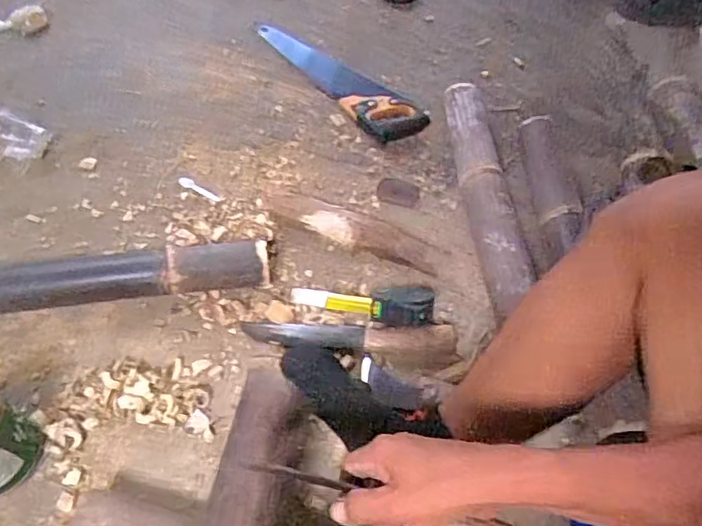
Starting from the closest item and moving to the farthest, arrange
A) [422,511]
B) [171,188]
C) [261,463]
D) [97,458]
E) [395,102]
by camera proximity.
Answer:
[422,511] → [261,463] → [97,458] → [171,188] → [395,102]

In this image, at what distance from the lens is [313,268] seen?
2.763ft

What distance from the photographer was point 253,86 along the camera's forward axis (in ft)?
3.370

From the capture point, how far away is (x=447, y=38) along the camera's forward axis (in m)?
1.116

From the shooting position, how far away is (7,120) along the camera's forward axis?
88.7cm

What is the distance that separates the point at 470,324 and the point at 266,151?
1.476 ft

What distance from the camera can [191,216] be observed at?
874 mm

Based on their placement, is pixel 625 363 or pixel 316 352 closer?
pixel 625 363

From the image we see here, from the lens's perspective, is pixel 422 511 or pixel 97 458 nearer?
pixel 422 511

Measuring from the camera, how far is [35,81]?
976 millimetres

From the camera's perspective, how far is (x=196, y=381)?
721mm

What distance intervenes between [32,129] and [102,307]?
0.368 metres

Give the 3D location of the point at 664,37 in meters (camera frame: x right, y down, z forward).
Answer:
(0.657, -0.474, 1.168)

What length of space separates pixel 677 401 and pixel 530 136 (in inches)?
25.04

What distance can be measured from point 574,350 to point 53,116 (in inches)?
37.49

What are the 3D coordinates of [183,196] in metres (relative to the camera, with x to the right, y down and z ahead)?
(-0.277, -0.111, 0.897)

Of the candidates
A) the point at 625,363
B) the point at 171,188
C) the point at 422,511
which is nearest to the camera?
the point at 422,511

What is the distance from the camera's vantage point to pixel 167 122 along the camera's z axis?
974 millimetres

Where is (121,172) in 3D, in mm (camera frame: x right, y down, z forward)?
(-388, -152, 910)

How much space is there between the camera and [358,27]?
3.890 ft

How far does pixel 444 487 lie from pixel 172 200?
656 millimetres

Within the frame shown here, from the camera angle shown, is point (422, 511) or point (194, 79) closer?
point (422, 511)
